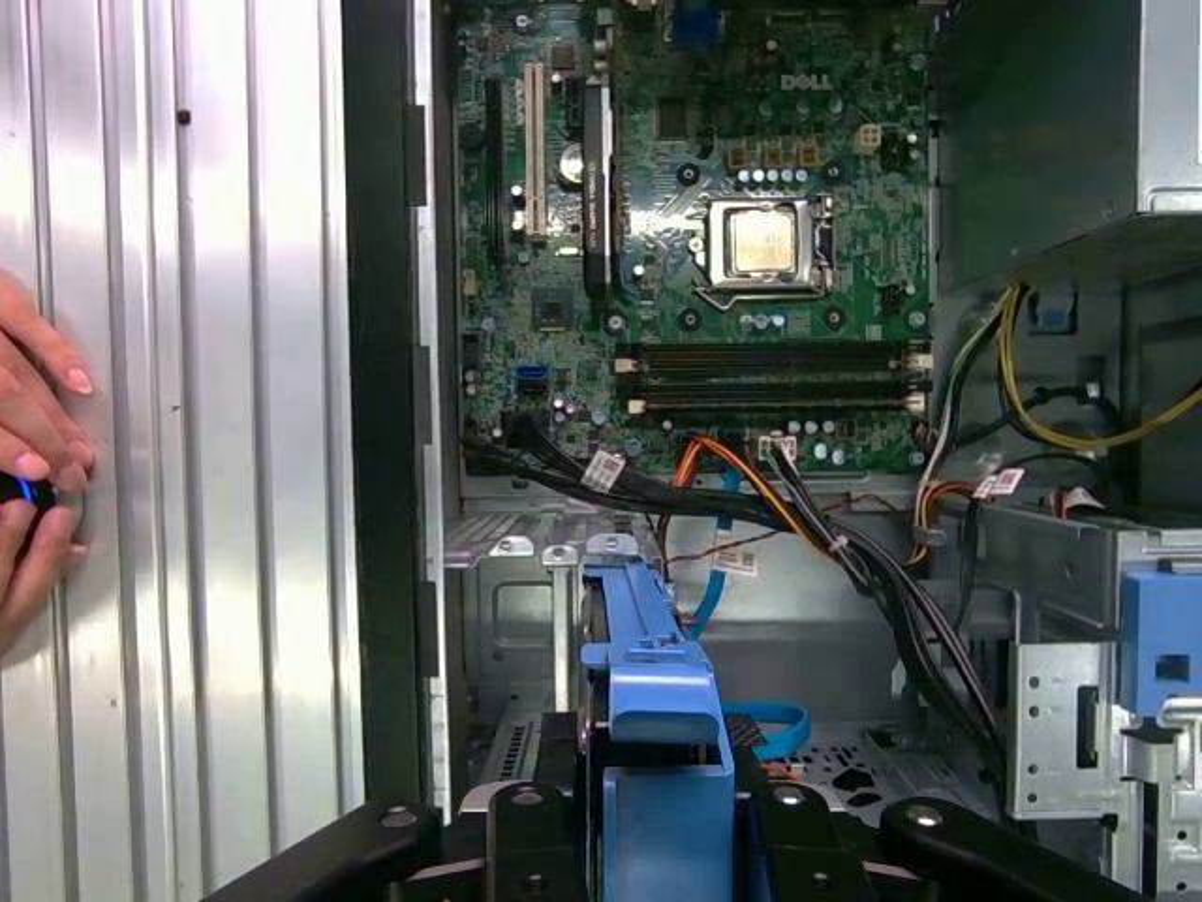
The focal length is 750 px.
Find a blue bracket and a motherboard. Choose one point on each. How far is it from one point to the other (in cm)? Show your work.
Blue bracket: at (665, 816), depth ≈ 11.7 cm
Motherboard: at (695, 183), depth ≈ 39.0 cm
Difference across the image ≈ 20.6 cm
Depth difference = 39.0 − 11.7 = 27.3 cm
Straight-line distance = √(difference across the image² + depth difference²) = √(20.6² + 27.3²) = 34.2 cm
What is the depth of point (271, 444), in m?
0.416
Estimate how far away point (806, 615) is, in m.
0.419
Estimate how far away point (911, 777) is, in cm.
37.2
